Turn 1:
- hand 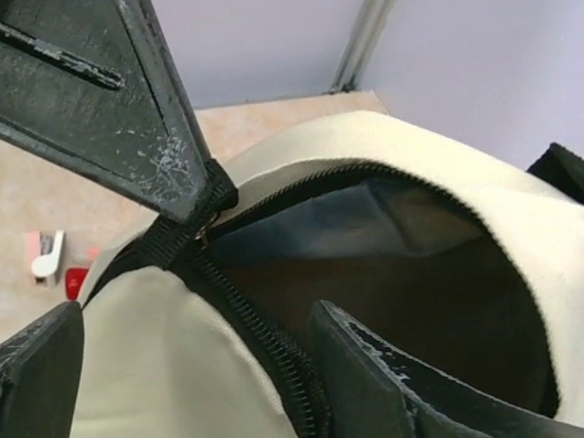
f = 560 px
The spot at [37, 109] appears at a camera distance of 129 mm.
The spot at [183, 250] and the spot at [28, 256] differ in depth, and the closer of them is the spot at [183, 250].
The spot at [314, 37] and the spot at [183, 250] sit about 778 mm from each other.
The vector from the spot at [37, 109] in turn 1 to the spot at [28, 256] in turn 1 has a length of 487 mm.
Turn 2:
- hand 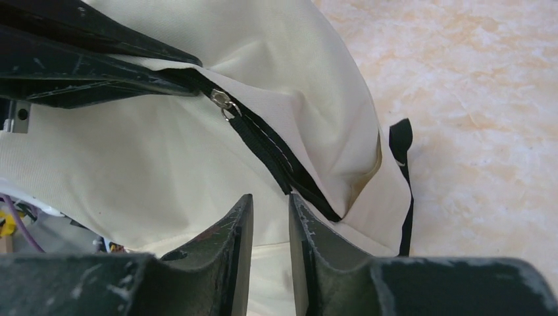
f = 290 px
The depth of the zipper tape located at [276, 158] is 157 mm.
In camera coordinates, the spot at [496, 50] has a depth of 446 mm.
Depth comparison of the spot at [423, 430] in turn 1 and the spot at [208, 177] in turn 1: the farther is the spot at [208, 177] in turn 1.
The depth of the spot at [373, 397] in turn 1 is 102 mm.
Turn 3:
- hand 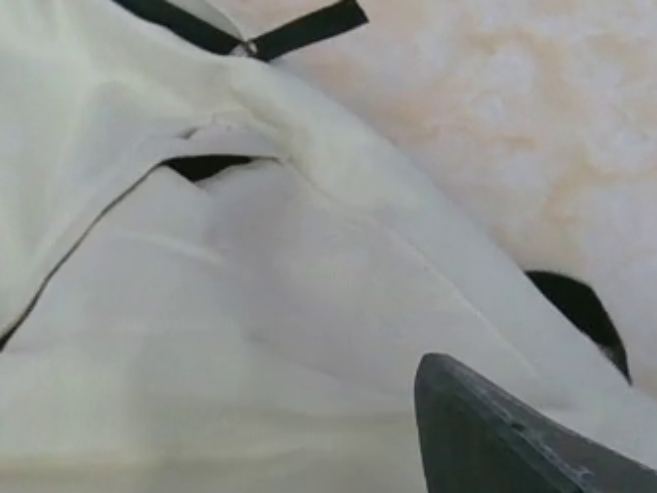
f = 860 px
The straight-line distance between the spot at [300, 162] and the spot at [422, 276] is 67 mm.
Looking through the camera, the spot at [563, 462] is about 99 mm away.
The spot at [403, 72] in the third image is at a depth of 443 mm.
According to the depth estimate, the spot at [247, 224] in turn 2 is 119 mm from the camera.
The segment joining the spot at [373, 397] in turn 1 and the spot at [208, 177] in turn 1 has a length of 63 mm.
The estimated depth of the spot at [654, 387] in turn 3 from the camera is 386 mm.
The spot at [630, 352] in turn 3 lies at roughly 392 mm from the camera.
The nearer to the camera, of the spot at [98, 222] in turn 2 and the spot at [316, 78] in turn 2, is the spot at [316, 78] in turn 2.
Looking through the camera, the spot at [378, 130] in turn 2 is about 222 mm away.
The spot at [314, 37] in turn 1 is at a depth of 868 mm.
